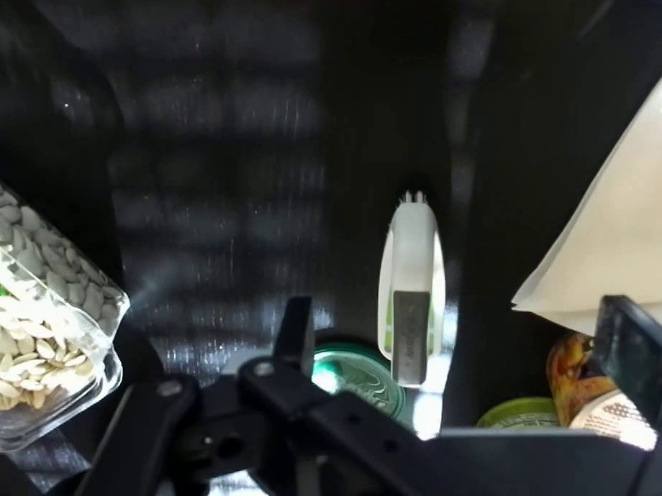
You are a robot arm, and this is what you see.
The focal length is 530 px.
How far into the scene is the surface at (298, 344), counting from the camera, in cm? Just the number.
12.7
the camera and the surface at (67, 138) less than 70 centimetres apart? Write 1 for yes and 0 for no.
1
Roughly how much farther back than the surface at (469, 16) is the surface at (373, 257), in cm? Just the number.
7.5
Is it the surface at (386, 406) or the surface at (257, 98) that's farther from the camera?
surface at (386, 406)
How far do you reckon the surface at (257, 98) is from the surface at (469, 16), in cm? Just the number.
11.6
